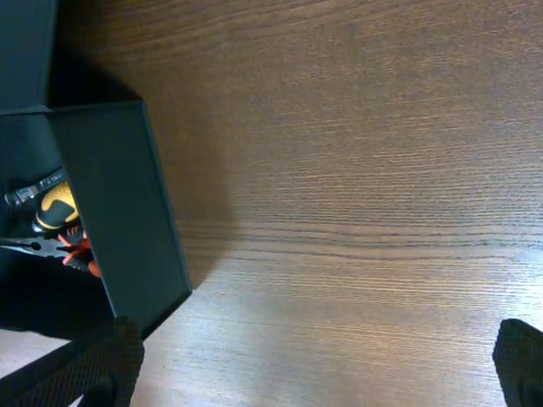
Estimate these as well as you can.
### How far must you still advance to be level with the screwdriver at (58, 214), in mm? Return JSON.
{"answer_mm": 217}

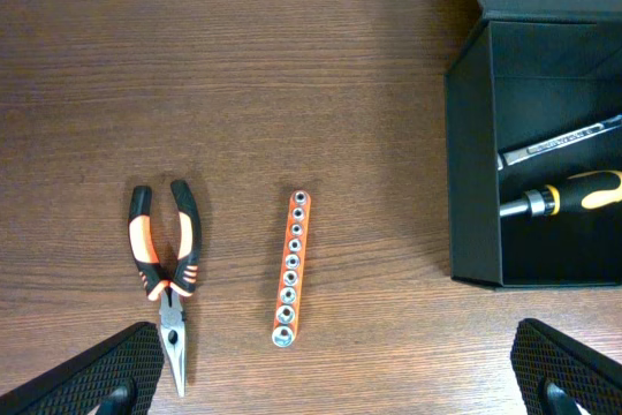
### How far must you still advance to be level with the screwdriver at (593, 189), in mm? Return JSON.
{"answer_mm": 198}

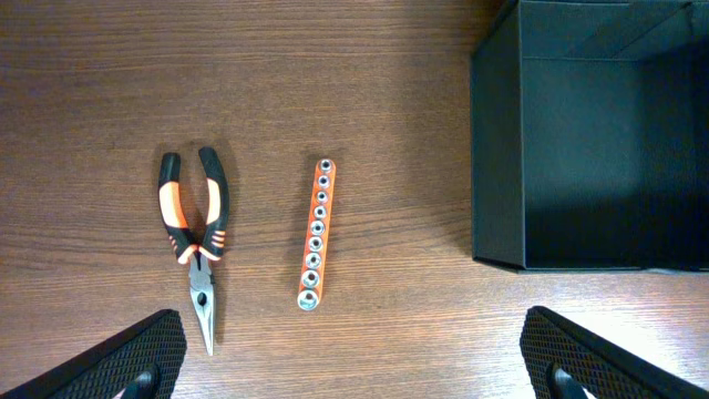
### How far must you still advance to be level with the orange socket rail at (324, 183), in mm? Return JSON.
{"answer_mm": 199}

